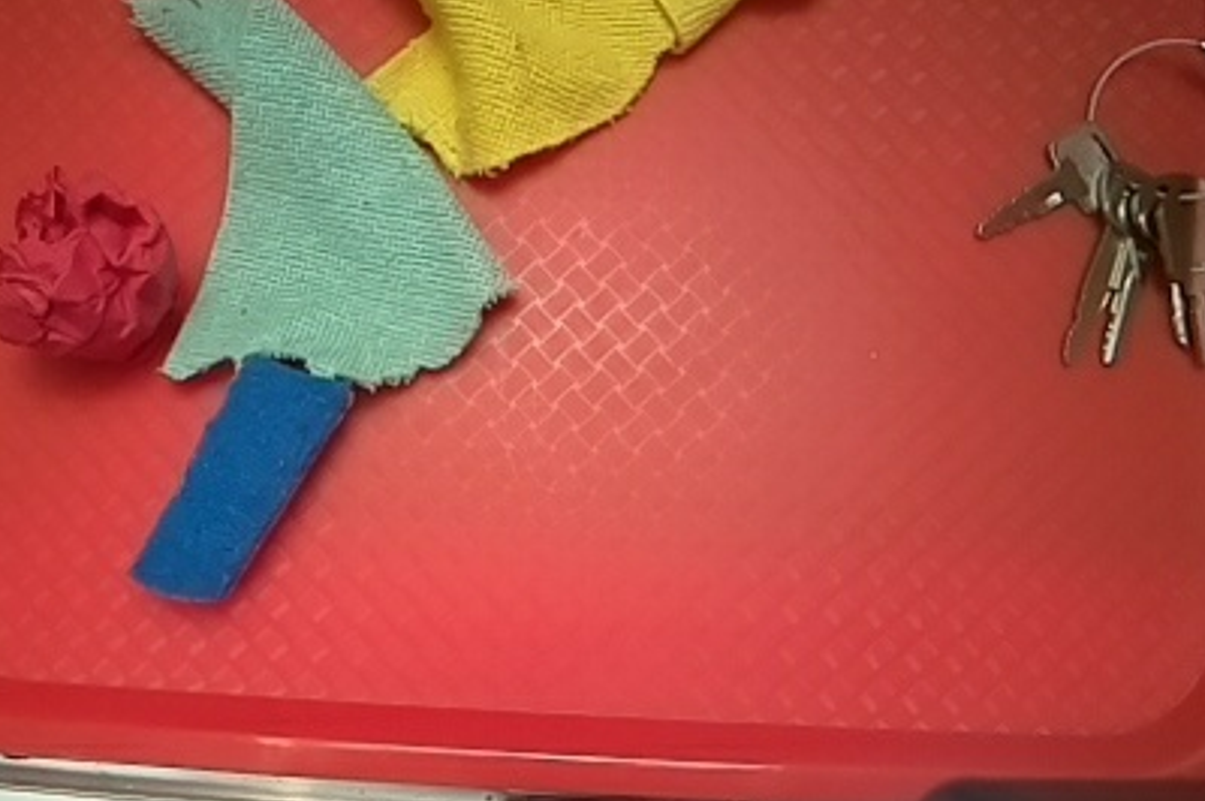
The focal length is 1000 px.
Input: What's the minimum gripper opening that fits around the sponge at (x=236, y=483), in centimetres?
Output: 3 cm
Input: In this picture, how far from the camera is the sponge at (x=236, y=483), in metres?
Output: 0.26 m
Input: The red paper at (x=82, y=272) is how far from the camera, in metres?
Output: 0.25 m
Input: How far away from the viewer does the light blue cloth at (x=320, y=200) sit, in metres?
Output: 0.28 m
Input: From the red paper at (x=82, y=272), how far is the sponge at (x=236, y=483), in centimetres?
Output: 7 cm
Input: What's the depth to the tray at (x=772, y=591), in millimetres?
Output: 277 mm
